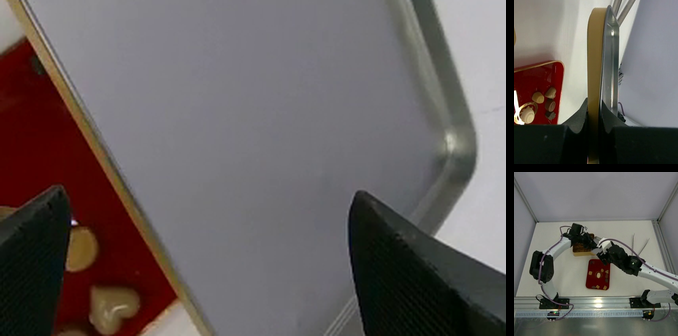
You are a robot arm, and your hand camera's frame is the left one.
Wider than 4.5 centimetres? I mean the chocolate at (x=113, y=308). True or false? False.
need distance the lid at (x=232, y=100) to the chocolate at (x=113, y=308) 17.3 centimetres.
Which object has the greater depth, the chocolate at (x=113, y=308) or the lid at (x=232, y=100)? The chocolate.
